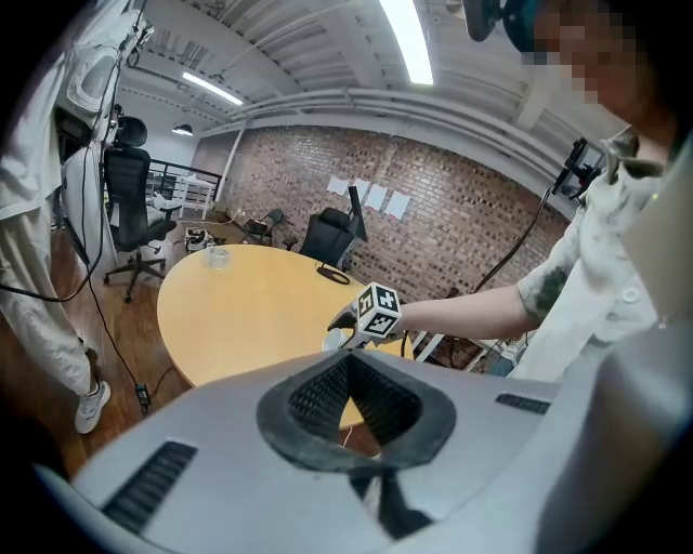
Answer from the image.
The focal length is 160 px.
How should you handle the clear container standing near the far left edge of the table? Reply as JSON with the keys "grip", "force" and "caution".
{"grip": "close the jaws around its sides", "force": "gentle", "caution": "keep it upright and away from the table edge, as it may be breakable or hold liquid"}
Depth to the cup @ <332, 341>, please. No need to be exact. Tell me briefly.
Approximately 41 centimetres.
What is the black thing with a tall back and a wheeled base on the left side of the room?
It is an office chair.
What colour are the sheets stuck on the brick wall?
White.
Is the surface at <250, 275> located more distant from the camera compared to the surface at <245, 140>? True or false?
False.
